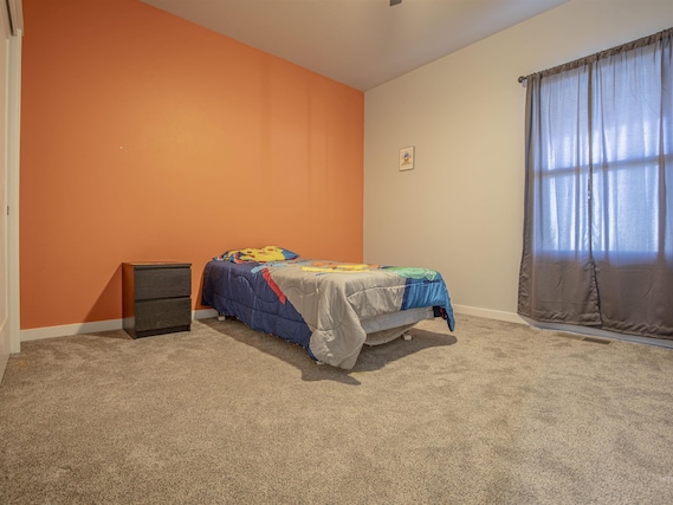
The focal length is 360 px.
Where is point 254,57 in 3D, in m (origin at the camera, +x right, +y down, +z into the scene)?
(-0.87, -2.08, 3.85)

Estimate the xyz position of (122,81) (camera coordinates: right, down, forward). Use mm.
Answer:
(-1806, -1447, 3047)

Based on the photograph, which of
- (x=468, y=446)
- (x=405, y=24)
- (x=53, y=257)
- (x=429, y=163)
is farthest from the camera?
(x=429, y=163)

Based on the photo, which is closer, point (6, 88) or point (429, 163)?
point (6, 88)

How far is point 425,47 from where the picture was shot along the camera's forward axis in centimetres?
377

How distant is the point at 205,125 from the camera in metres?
3.51

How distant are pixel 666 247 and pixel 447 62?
8.95 feet

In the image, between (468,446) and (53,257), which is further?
(53,257)

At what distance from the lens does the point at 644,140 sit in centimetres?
263

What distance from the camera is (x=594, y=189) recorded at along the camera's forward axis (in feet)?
9.44

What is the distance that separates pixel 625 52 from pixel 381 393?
310cm

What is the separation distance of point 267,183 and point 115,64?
5.46 ft

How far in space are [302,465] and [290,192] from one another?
10.8 ft

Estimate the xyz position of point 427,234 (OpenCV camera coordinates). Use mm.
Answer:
(1064, -206, 4190)

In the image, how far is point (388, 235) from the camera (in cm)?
463

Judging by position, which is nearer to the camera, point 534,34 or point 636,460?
point 636,460

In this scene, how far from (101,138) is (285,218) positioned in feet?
6.12

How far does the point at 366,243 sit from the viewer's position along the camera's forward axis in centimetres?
494

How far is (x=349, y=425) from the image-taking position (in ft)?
4.87

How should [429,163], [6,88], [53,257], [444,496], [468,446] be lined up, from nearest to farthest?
[444,496], [468,446], [6,88], [53,257], [429,163]

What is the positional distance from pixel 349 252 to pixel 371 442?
3.54 meters

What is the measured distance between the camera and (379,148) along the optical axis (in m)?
4.75

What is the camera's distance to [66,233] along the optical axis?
282cm
